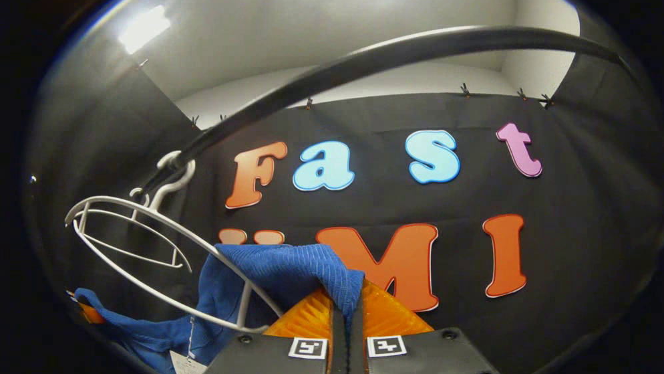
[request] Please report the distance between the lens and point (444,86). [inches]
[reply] 56.4 inches
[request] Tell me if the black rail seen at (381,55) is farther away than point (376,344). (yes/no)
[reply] Yes
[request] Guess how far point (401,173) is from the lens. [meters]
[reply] 0.699 meters
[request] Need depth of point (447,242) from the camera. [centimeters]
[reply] 54.5 centimeters
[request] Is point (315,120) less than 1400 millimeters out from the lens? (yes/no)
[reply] Yes
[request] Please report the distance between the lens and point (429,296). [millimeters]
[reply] 482 millimeters
